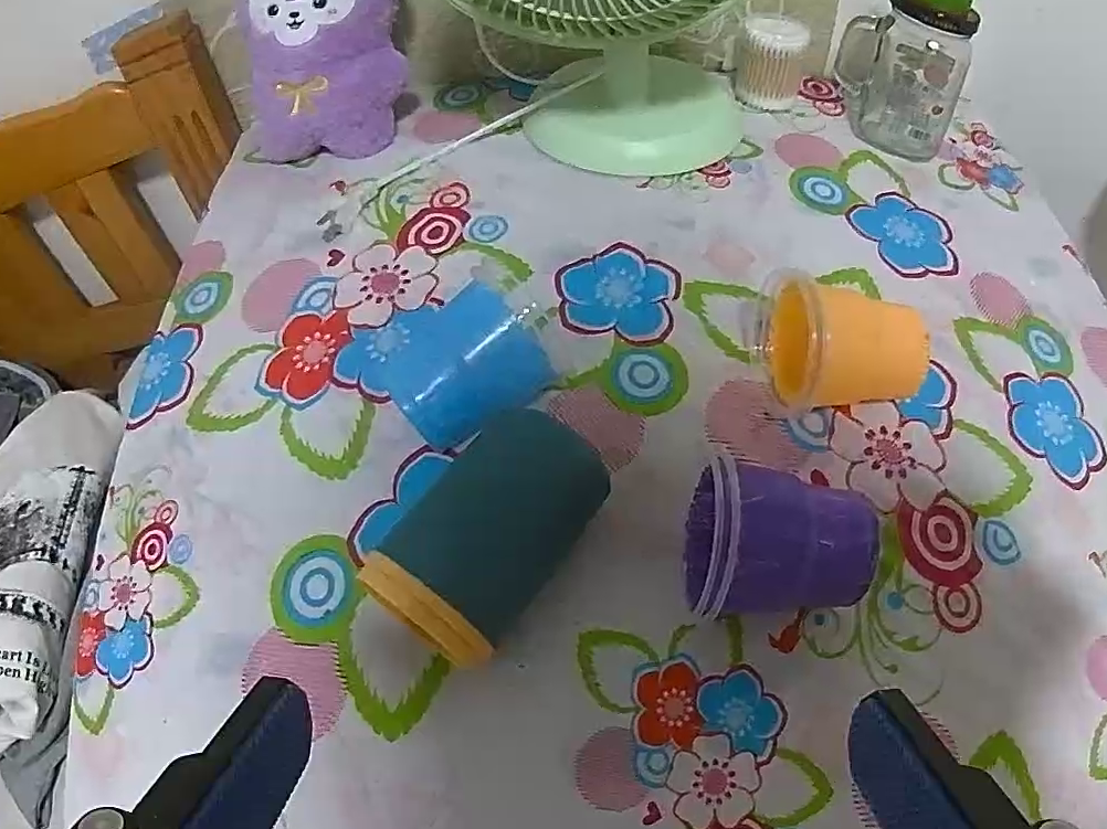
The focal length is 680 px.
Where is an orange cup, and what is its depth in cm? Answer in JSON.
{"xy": [846, 358], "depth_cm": 30.5}
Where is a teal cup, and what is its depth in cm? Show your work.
Pixel: (487, 545)
Edge pixels: (409, 627), (575, 433)
Span in pixels = sqrt((575 - 409)^2 + (627 - 433)^2) = 255 px
Physical span ≈ 11.1 cm
Distance = focal length * physical span / span in pixels = 680 * 11.1 / 255 = 29.6 cm
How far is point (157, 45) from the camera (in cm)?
39.3
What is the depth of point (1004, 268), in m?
0.41
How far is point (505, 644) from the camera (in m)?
0.31
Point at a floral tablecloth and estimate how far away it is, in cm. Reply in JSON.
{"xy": [569, 827], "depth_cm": 26.6}
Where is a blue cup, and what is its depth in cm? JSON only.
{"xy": [468, 381], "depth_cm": 31.3}
